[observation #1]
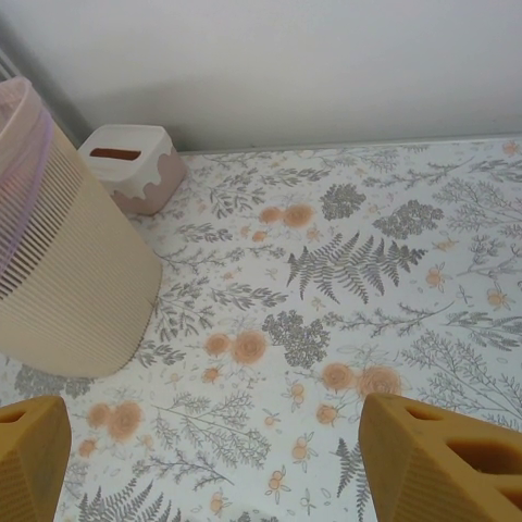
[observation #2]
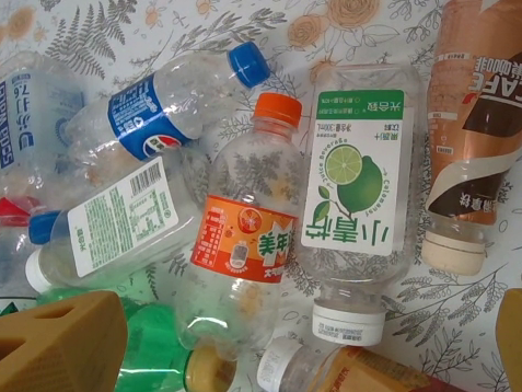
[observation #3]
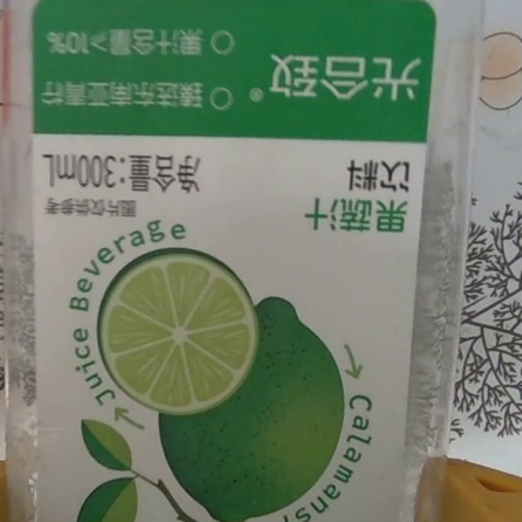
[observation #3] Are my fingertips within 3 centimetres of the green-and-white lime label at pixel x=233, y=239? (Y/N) N
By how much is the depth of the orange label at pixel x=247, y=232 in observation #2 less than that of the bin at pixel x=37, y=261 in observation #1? 15.9 centimetres
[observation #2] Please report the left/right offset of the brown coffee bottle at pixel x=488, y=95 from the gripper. right: 8.8 centimetres
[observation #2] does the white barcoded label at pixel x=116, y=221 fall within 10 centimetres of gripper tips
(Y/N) N
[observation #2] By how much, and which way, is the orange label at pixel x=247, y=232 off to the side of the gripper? left: 3.5 centimetres
